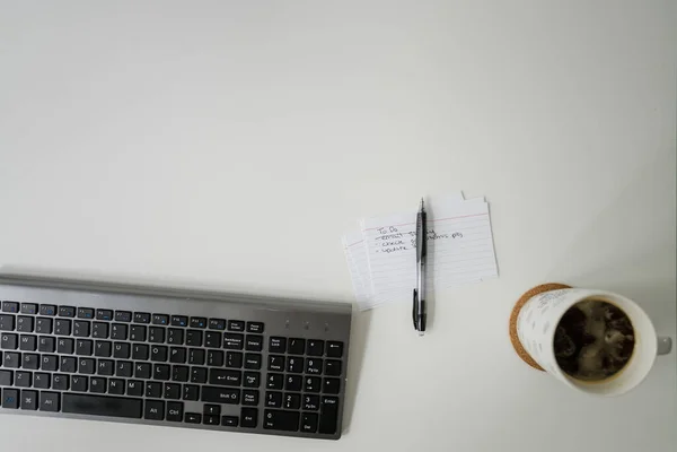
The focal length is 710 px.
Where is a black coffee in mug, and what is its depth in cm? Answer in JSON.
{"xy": [594, 340], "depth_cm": 64.7}
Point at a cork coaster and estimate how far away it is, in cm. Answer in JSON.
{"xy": [516, 314], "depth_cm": 70.5}
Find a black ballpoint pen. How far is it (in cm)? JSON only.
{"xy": [420, 271], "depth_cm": 70.7}
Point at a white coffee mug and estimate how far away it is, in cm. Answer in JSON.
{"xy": [550, 318], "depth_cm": 62.1}
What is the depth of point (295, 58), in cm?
69.6
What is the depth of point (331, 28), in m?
0.694
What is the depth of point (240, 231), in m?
0.713
